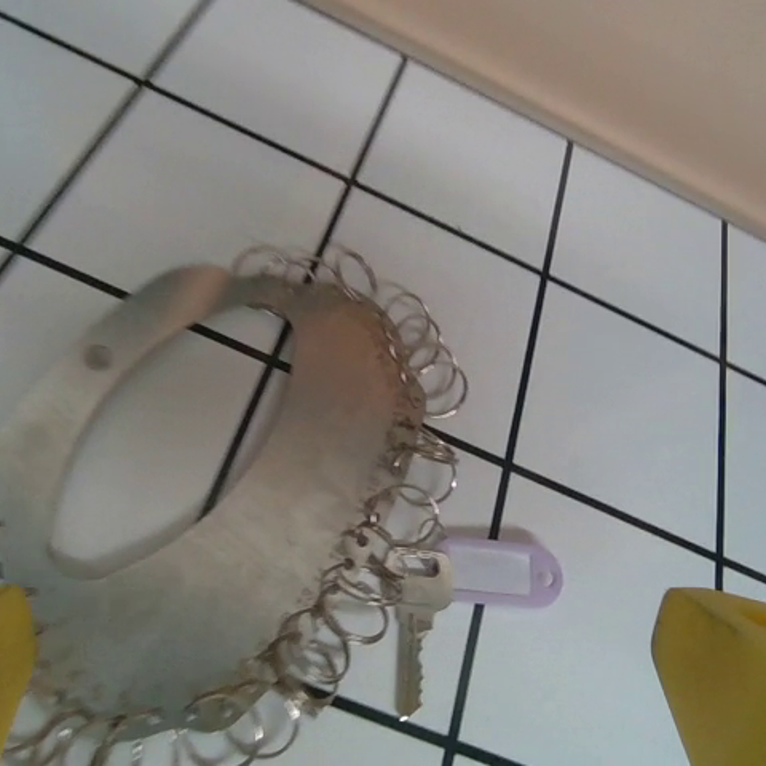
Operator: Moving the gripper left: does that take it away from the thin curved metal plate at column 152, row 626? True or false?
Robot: false
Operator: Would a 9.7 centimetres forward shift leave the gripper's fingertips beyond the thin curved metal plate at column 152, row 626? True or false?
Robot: true
